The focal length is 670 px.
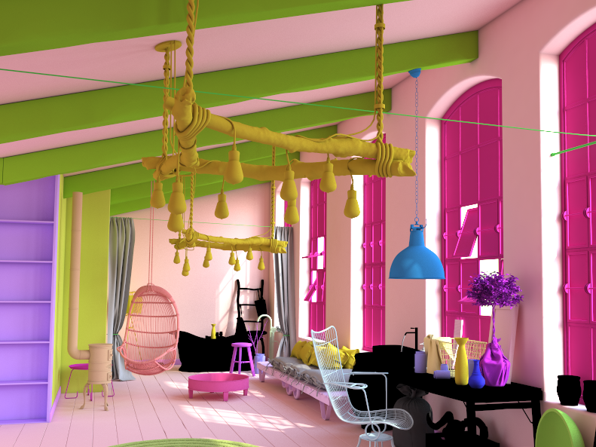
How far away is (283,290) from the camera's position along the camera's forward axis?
12.5m

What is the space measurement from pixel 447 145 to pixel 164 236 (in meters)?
7.69

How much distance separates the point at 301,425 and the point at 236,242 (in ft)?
9.06

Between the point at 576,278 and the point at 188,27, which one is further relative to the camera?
the point at 576,278

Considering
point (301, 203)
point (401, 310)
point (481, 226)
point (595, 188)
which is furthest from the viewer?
point (301, 203)

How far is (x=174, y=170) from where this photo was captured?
475 centimetres

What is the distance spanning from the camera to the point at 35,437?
6984mm

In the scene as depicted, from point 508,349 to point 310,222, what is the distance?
22.6 ft

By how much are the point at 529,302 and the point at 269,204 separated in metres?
9.22

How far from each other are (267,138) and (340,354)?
19.5ft

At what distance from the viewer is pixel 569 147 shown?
18.1ft

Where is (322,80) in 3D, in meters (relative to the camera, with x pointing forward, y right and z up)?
(6.04, 0.22, 1.29)

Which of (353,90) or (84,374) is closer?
(353,90)

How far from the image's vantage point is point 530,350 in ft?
18.2

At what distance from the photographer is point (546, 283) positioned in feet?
17.9

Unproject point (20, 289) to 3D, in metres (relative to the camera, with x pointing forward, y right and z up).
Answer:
(8.01, -3.31, -0.79)

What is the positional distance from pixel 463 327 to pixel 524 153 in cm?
213

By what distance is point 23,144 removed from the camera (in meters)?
6.76

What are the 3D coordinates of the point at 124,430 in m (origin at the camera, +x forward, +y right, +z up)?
(7.35, -1.91, -2.29)

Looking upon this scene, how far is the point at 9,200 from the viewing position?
806 cm

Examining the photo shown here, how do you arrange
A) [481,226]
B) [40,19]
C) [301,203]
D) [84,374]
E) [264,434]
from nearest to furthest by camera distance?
[40,19] < [481,226] < [264,434] < [84,374] < [301,203]

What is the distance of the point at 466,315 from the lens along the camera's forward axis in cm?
693

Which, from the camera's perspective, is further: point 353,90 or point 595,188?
point 353,90
